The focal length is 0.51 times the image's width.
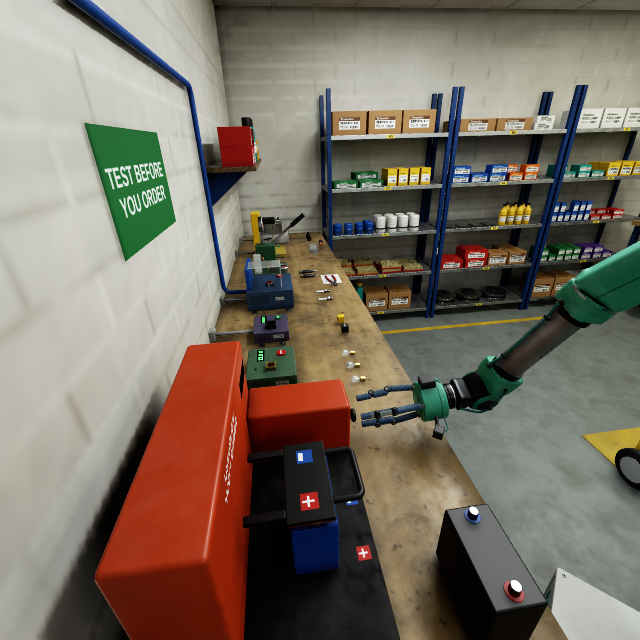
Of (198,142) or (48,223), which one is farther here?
(198,142)

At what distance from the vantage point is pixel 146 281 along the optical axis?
784mm

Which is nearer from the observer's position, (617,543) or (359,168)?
(617,543)

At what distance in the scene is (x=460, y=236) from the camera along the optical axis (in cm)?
350.6

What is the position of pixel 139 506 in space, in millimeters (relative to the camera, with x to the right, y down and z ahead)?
(-225, 233, 425)

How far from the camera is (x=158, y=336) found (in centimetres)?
82.9

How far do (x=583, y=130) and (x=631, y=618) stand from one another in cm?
328.9

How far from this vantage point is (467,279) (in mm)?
3743

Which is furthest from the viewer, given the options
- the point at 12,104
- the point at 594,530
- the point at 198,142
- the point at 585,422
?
the point at 585,422

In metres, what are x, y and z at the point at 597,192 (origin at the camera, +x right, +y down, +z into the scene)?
(2.845, -1.307, 3.490)

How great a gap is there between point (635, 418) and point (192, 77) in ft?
10.19

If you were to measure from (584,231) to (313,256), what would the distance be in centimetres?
320.1

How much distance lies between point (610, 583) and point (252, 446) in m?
1.60

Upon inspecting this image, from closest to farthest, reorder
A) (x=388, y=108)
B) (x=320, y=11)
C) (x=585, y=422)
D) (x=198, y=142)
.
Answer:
(x=198, y=142), (x=585, y=422), (x=320, y=11), (x=388, y=108)

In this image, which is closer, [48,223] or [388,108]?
[48,223]

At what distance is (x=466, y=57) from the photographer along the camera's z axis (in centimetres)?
280.9

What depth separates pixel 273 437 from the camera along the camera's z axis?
0.79m

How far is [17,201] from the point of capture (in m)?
0.41

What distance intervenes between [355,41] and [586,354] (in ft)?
10.19

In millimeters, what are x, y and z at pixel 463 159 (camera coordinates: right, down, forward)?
(1336, -1494, 3169)

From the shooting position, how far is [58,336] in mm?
463

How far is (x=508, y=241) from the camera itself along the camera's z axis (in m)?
3.60

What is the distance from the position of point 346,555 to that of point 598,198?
438.4 centimetres
